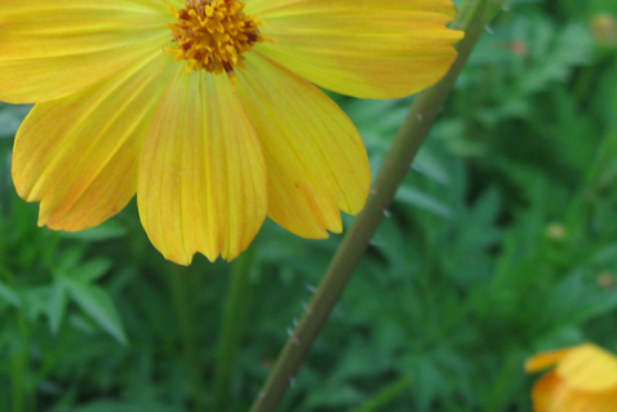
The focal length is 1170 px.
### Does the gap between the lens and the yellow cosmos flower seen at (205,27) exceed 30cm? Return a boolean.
false

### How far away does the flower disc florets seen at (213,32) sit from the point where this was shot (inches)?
6in

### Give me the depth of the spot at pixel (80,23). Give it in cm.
14cm

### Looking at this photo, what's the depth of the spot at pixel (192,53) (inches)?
6in

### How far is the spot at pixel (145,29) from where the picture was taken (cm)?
15cm

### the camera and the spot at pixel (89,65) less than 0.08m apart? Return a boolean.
false

